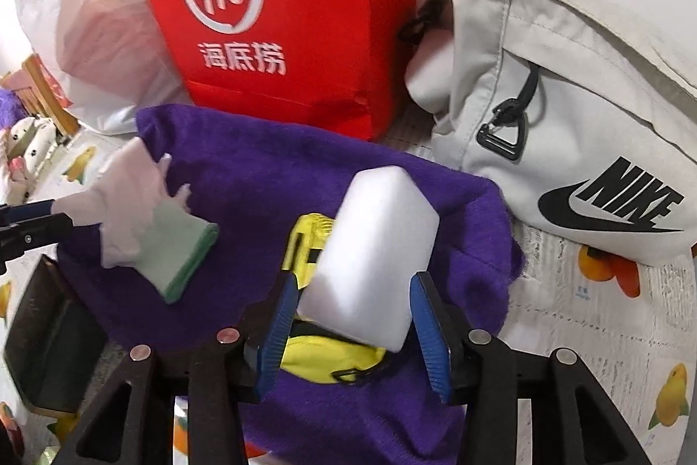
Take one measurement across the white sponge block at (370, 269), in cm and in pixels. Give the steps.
Real size ≈ 8.4 cm
Opposite edges: (346, 336), (406, 172)
Apparent size = √((406 − 346)² + (336 − 172)²) = 175 px
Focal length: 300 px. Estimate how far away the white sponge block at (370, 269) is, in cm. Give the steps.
Depth = focal length × real size ÷ apparent size = 300 × 8.4 ÷ 175 = 14.4 cm
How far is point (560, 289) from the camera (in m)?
0.187
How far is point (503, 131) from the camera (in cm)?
17.5
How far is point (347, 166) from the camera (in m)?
0.233
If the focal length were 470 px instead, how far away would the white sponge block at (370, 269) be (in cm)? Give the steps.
Depth = focal length × real size ÷ apparent size = 470 × 8.4 ÷ 175 = 22.6 cm
